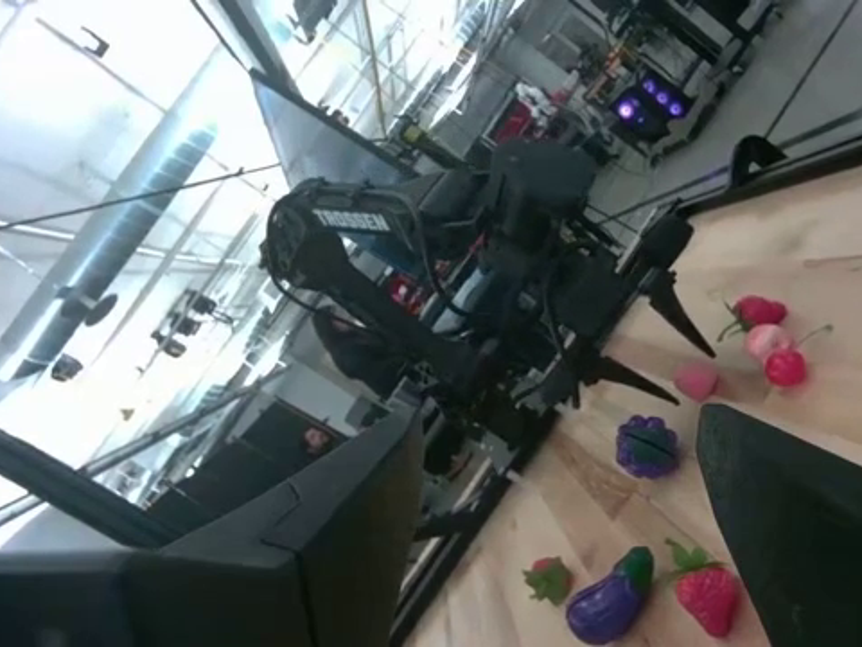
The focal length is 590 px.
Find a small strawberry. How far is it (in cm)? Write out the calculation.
Pixel: (706, 586)
Edges: (681, 602), (722, 564)
Span in pixels = sqrt((722 - 681)^2 + (602 - 564)^2) = 56 px
True span: about 3.0 cm
Depth = focal length * true span / span in pixels = 590 * 3.0 / 56 = 31.6 cm
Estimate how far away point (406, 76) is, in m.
4.533
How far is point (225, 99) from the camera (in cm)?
356.5
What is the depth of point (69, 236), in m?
3.441
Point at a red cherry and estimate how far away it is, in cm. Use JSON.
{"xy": [785, 365], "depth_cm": 37.7}
